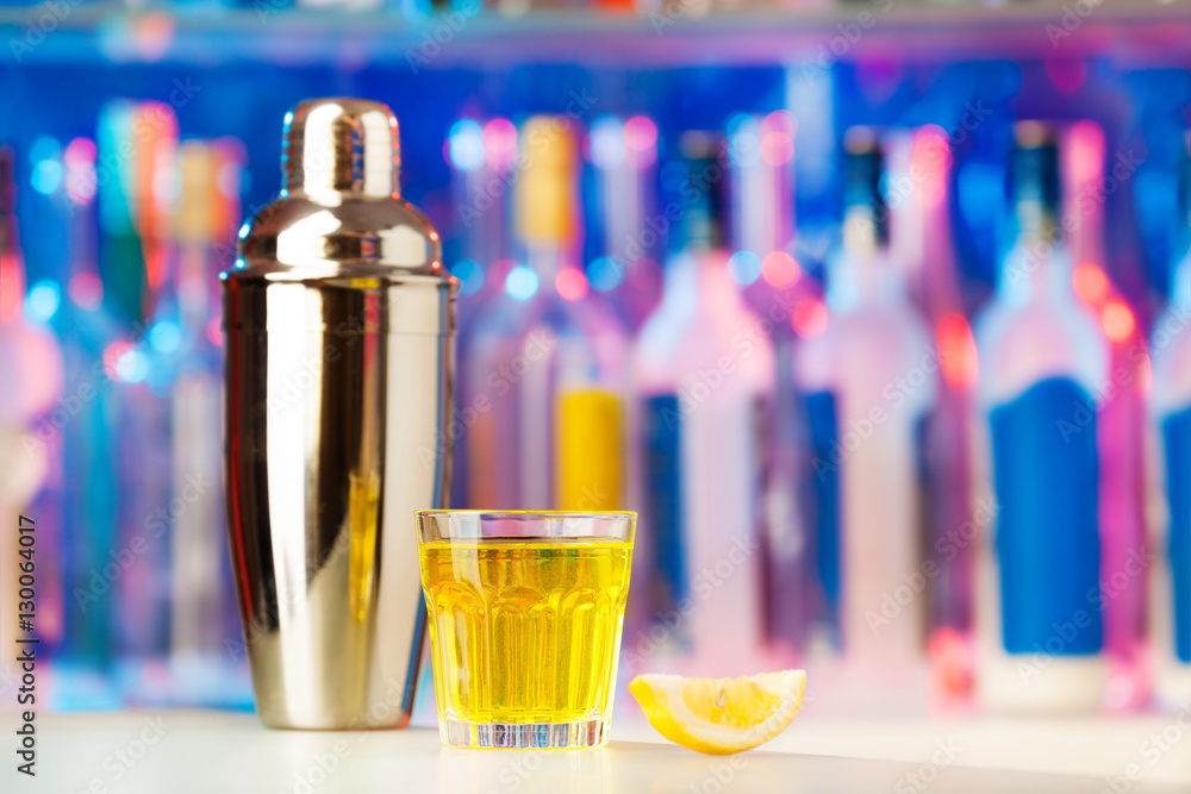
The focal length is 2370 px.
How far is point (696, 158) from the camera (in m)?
1.08
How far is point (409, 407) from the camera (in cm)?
90.2
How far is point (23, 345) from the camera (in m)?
1.09
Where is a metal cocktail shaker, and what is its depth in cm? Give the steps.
Location: (336, 423)
Opposite edges: (326, 727), (341, 99)
Size in pixels = √((341 − 326)² + (727 − 99)²) = 628 px
True size ≈ 23.8 cm
Distance = focal length × true size / size in pixels = 2370 × 23.8 / 628 = 89.8 cm
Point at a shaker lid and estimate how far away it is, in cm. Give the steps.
Location: (340, 202)
Opposite edges: (330, 274), (354, 100)
Size in pixels = √((354 − 330)² + (274 − 100)²) = 176 px
True size ≈ 6.7 cm
Distance = focal length × true size / size in pixels = 2370 × 6.7 / 176 = 90.2 cm
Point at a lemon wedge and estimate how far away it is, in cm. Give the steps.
Location: (721, 708)
Opposite edges: (642, 708), (802, 706)
Size in pixels = √((802 − 642)² + (708 − 706)²) = 160 px
True size ≈ 5.6 cm
Distance = focal length × true size / size in pixels = 2370 × 5.6 / 160 = 83.0 cm
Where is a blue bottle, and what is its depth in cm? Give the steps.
Location: (1039, 460)
Opposite edges: (1034, 122), (1043, 707)
Size in pixels = √((1043 − 1034)² + (707 − 122)²) = 585 px
True size ≈ 26.2 cm
Distance = focal length × true size / size in pixels = 2370 × 26.2 / 585 = 106.1 cm
